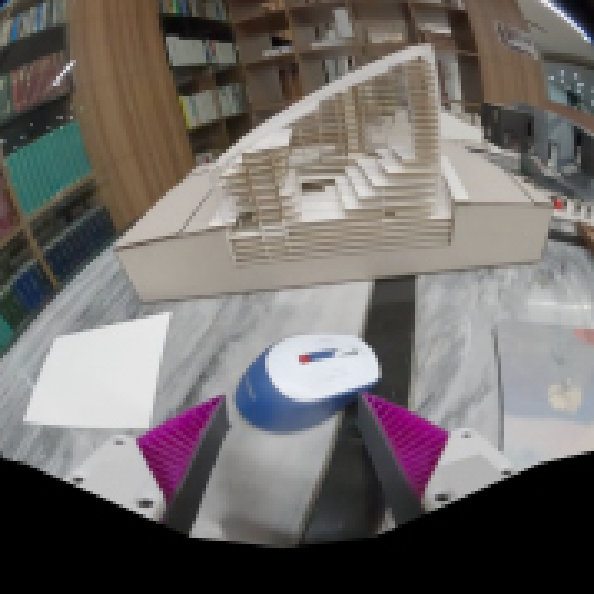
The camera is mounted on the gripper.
Q1. Of point x=293, y=253 and point x=297, y=389, which lies nearer to the camera? Reply in plain English.
A1. Of point x=293, y=253 and point x=297, y=389, the lower depth value goes to point x=297, y=389.

Q2. Of point x=84, y=406 and point x=479, y=240, which lies nearer to the camera? Reply in plain English.
A2. Of point x=84, y=406 and point x=479, y=240, the lower depth value goes to point x=84, y=406.

Q3. Of point x=522, y=210 and point x=51, y=197, which lies nearer to the camera? Reply in plain English.
A3. Of point x=522, y=210 and point x=51, y=197, the lower depth value goes to point x=522, y=210.

Q4. Say the depth of point x=363, y=51. Measure in centimetres. Reply in plain English.
A4. Seen from the camera, point x=363, y=51 lies at a depth of 183.5 cm.

